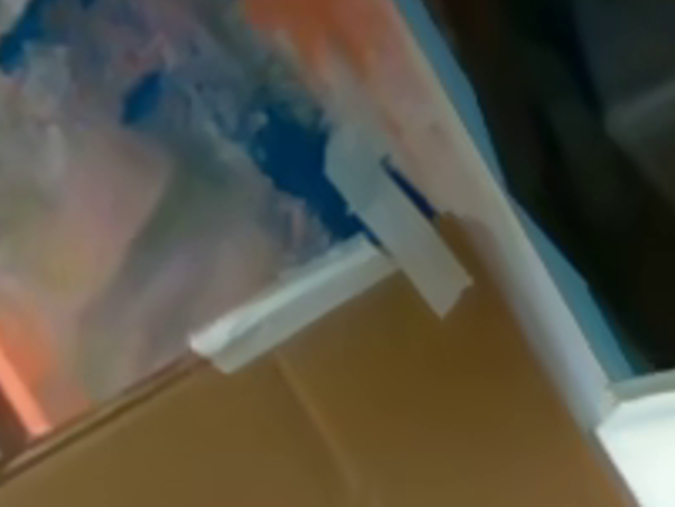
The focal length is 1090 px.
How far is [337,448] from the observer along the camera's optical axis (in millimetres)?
1000

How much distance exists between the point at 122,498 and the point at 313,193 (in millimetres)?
314

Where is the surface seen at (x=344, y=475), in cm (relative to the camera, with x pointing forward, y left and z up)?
(99.7, -1.0, -19.9)

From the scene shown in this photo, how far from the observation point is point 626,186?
94.7 cm

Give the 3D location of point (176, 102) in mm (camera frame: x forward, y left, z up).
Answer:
(1041, 134, 133)

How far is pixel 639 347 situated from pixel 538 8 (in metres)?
0.337

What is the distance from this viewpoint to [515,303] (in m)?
1.067

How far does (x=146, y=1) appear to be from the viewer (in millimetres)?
1051

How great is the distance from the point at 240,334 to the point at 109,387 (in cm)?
11.4

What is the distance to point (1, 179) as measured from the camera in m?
0.996

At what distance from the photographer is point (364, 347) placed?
102.5 centimetres

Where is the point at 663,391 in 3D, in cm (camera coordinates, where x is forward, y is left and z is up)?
(96.0, -29.6, -12.6)

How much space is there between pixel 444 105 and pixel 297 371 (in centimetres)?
30.1

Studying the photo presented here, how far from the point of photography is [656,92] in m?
0.880

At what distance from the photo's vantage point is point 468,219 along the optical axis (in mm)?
1075

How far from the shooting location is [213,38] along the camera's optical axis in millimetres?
1058

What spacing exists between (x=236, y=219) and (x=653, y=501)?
47.5 cm
